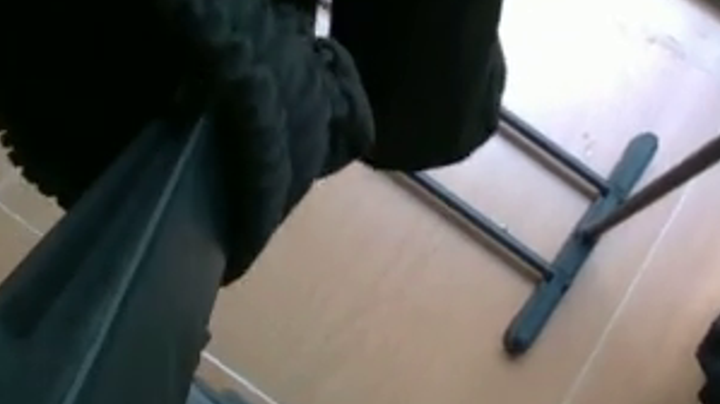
Prompt: What distance is the surface at (673,87) from the camera at?
(a) 1.233 m
(b) 1.761 m
Response: a

Prompt: What distance separates the surface at (521,304) from the camera?
(a) 0.618 m
(b) 1.147 m
(c) 0.180 m
(d) 0.333 m
Response: b

Prompt: What's the depth of the surface at (677,239) in this frame?
(a) 1.177 m
(b) 2.147 m
(c) 3.919 m
(d) 7.151 m
Response: a

Prompt: The surface at (463,357) — depth?
(a) 1.131 m
(b) 4.844 m
(c) 2.341 m
Response: a

Prompt: Work out how far the surface at (367,215) is from the camera's viewpoint.
(a) 1.746 m
(b) 0.788 m
(c) 0.529 m
(d) 1.173 m
Response: d

Prompt: How far back from the lens is the surface at (463,260)?
(a) 1.161 m
(b) 0.828 m
Response: a

